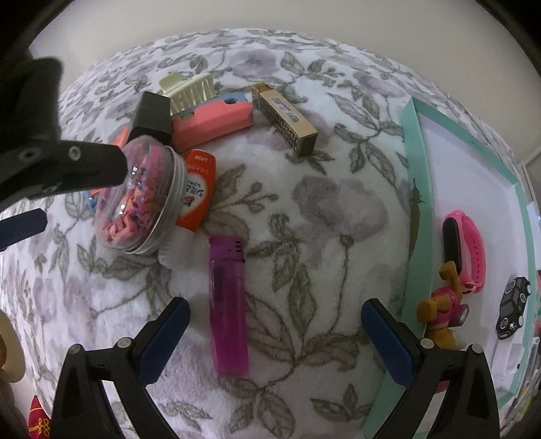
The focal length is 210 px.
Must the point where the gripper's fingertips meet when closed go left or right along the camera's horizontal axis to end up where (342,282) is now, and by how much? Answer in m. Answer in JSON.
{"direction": "right", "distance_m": 0.039}

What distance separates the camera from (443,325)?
7.6 cm

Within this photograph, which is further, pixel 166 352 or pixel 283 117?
pixel 283 117

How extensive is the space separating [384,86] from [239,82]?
176 mm

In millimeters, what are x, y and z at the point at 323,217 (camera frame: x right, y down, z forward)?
(31, -13, 128)

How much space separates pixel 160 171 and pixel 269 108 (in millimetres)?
99

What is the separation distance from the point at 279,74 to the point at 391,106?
128 mm

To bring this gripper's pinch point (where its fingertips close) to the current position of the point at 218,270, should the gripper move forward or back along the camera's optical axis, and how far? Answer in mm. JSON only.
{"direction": "back", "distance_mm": 21}

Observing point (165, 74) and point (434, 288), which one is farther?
point (165, 74)

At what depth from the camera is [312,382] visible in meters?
0.098

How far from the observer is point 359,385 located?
3.80 inches

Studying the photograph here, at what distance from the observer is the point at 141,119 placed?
9.8cm

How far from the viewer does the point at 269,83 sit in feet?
0.559

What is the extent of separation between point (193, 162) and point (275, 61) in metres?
0.191

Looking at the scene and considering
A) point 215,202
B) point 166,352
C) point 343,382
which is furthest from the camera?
point 215,202

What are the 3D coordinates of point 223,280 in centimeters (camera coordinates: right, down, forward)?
(-2.7, 2.2, 10.7)

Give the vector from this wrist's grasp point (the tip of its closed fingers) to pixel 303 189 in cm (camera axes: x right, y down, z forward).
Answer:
(1.8, -6.8, 0.4)

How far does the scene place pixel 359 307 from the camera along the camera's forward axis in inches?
4.40

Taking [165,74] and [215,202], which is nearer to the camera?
[215,202]

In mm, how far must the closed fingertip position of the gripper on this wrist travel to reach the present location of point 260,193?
66

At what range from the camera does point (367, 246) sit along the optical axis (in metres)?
0.123

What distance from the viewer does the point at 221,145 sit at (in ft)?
0.473

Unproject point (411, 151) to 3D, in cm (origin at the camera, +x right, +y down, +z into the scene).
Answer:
(11.6, -7.3, 13.7)

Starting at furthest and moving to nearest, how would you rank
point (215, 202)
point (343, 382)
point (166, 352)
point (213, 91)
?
point (213, 91) > point (215, 202) > point (343, 382) > point (166, 352)

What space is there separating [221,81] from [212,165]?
0.135 metres

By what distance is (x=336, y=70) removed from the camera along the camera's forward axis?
0.184m

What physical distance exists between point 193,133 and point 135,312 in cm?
13.0
